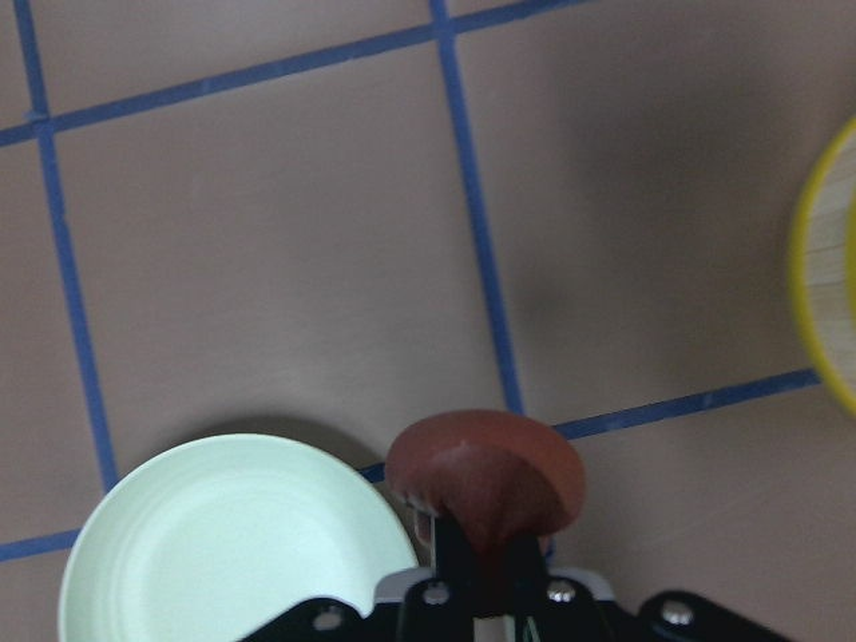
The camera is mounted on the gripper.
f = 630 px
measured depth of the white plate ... 37 cm
